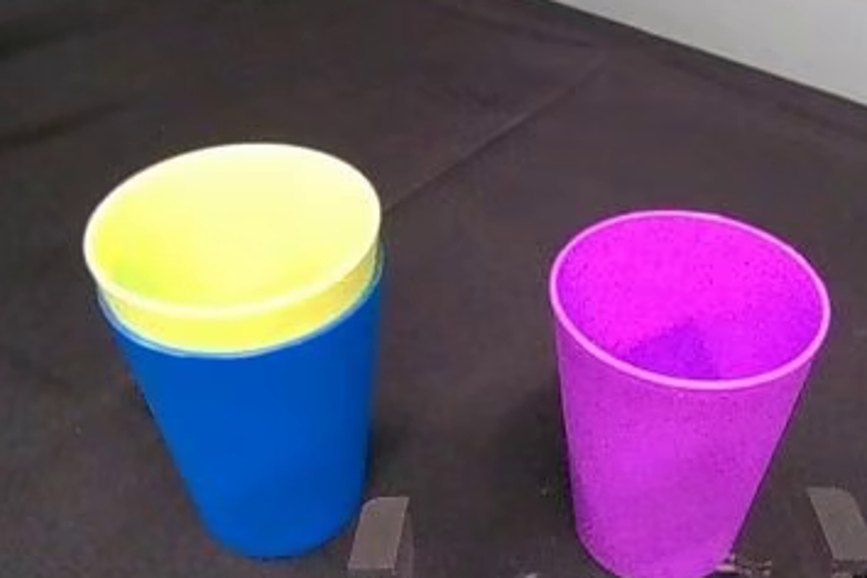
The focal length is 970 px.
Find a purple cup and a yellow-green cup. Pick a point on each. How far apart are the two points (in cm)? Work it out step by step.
Purple cup: at (691, 319), depth ~ 26.0 cm
Yellow-green cup: at (228, 251), depth ~ 24.8 cm
Gap across the image ~ 12.2 cm
Depth gap = 26.0 - 24.8 = 1.2 cm
Total distance = sqrt(gap across the image**2 + depth gap**2) = sqrt(12.2**2 + 1.2**2) = 12.3 cm
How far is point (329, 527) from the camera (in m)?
0.252
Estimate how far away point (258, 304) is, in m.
0.193
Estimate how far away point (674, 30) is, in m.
0.834
